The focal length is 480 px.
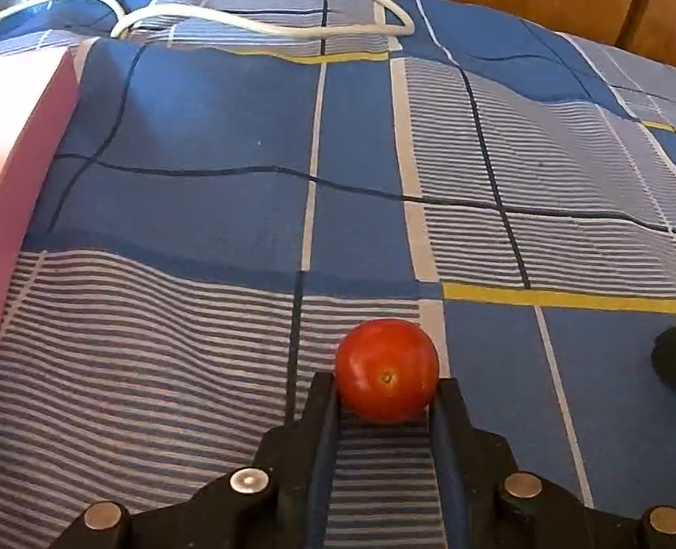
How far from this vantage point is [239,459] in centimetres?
11.1

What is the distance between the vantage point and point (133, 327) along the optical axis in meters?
0.133

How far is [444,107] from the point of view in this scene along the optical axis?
0.230 metres

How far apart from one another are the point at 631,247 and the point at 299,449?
16.7 centimetres

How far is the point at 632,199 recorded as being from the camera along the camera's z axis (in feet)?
0.665

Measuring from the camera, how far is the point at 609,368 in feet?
0.455

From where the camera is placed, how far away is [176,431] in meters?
0.113

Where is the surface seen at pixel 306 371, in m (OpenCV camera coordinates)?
(-0.009, 0.027, 0.131)

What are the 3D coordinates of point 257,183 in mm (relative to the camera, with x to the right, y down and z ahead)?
(-31, -35, 181)

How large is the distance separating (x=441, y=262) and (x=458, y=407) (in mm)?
71

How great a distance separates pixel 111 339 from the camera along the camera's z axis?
12.9 cm

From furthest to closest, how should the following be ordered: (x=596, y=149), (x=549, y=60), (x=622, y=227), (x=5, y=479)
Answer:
(x=549, y=60), (x=596, y=149), (x=622, y=227), (x=5, y=479)

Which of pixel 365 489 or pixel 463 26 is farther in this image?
pixel 463 26

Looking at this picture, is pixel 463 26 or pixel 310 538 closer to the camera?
pixel 310 538

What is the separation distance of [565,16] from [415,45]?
0.230 metres

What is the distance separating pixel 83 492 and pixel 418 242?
13.3cm

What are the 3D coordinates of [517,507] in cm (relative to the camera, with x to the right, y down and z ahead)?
(2.9, 4.0, 7.1)

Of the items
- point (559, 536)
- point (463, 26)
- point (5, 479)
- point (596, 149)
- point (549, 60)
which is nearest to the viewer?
point (559, 536)

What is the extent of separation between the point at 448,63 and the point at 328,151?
119 millimetres

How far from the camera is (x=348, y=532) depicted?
0.101 metres

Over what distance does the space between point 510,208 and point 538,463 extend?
0.359 feet

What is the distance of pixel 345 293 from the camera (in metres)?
0.151
